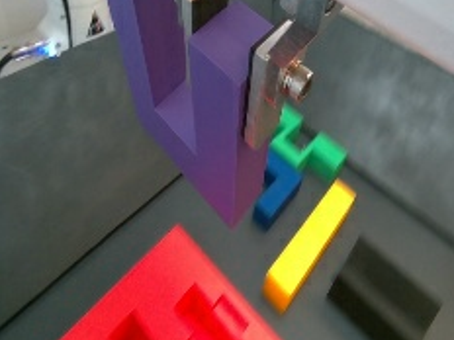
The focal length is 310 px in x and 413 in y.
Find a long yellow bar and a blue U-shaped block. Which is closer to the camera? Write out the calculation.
Long yellow bar: pixel (294, 264), depth ≈ 42.1 cm
Blue U-shaped block: pixel (282, 182), depth ≈ 51.7 cm
Depths: 42.1 < 51.7
Closer to the camera: long yellow bar
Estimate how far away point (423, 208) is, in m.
0.540
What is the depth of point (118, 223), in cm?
46.6
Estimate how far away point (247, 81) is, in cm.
12.5
